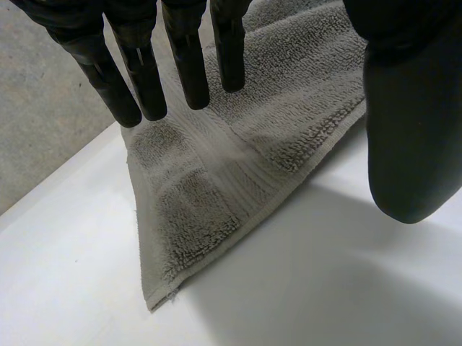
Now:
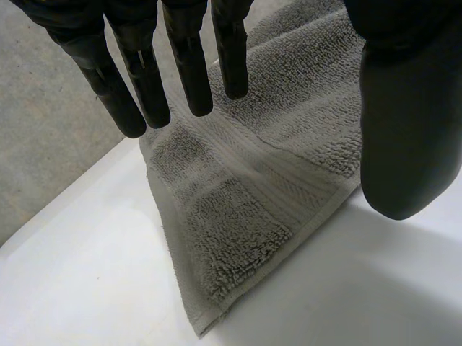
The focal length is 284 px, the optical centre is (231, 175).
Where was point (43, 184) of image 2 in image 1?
[25, 171]
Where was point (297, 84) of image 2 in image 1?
[270, 78]
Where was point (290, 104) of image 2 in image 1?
[262, 97]
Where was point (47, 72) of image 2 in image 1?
[28, 57]
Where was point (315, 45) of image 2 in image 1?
[287, 40]
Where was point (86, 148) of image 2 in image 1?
[69, 135]
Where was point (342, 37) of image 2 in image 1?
[314, 33]
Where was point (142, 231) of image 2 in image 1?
[120, 216]
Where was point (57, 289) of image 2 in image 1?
[35, 273]
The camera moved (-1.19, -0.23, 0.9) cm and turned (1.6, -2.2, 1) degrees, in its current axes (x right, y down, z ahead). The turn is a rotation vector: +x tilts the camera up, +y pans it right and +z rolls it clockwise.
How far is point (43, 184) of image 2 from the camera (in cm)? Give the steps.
In image 1: (25, 171)
Lens distortion: small
Corrected for the turn = (25, 171) rotated by (-1.6, 2.2, -1) degrees = (41, 182)
Parallax in x = 41 − 43 = -2 px, too small to triangulate
Depth ≈ 57.8 cm
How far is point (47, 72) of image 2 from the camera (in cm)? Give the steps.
In image 1: (28, 57)
Lens distortion: small
Corrected for the turn = (28, 57) rotated by (-1.6, 2.2, -1) degrees = (44, 72)
Parallax in x = 44 − 47 = -3 px, too small to triangulate
Depth ≈ 54.1 cm
